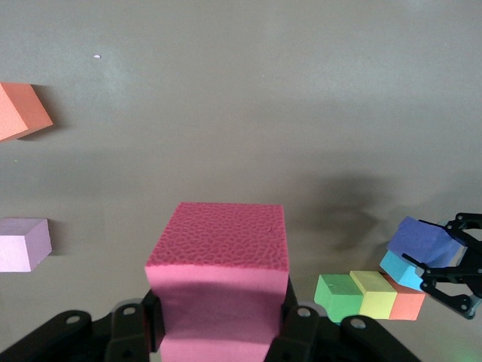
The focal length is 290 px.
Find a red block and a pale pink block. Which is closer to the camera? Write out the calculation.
Red block: pixel (219, 257), depth: about 12.2 cm
Pale pink block: pixel (22, 244), depth: about 41.0 cm
Depths: 12.2 < 41.0
Answer: red block
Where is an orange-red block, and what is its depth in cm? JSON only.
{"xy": [19, 112], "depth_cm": 35.8}
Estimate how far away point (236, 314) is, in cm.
12.8
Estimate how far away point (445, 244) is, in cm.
41.2
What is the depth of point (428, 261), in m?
0.417
